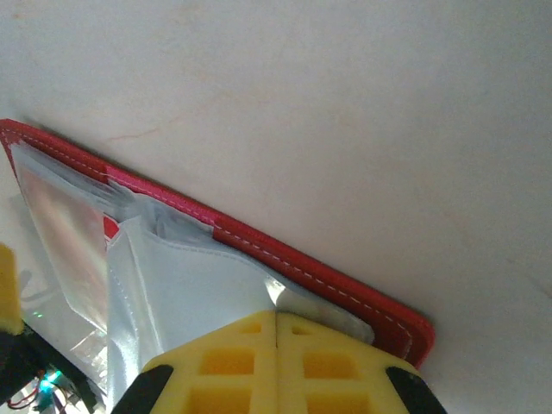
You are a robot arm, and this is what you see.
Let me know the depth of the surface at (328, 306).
approximately 7.9 cm

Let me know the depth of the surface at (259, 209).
approximately 8.3 cm

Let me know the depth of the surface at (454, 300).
approximately 6.5 cm

